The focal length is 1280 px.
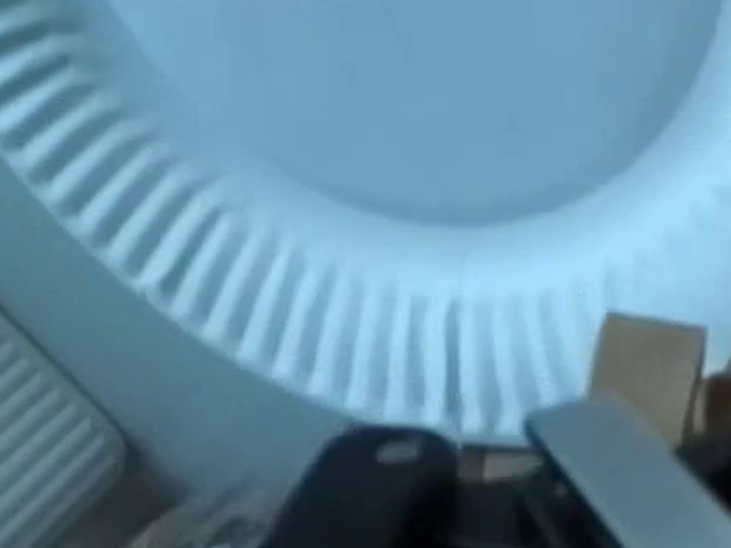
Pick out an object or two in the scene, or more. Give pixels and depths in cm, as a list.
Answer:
- white plate (469,33): 21.8 cm

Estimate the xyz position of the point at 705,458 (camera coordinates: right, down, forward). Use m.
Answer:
(0.034, 0.018, 0.124)

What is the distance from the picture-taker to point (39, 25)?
0.928 ft

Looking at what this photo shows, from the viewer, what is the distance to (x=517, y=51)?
0.214 metres

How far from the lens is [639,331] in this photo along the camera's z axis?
0.157 metres

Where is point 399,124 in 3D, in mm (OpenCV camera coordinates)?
(7, -28, 240)

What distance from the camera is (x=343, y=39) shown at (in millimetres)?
237

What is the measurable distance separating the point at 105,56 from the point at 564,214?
0.363 ft

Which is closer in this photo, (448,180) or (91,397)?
(448,180)

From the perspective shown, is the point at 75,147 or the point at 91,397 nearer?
the point at 75,147

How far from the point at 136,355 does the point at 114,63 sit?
10.9 cm

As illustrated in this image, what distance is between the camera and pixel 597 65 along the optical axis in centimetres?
20.5

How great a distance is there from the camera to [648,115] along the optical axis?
20.5 centimetres

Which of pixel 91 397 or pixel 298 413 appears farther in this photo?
pixel 91 397

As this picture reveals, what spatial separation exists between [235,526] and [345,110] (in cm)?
11.1

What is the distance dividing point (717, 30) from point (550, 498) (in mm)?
96

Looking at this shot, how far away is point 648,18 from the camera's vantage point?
0.193 m

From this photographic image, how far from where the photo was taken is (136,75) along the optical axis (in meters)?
0.281
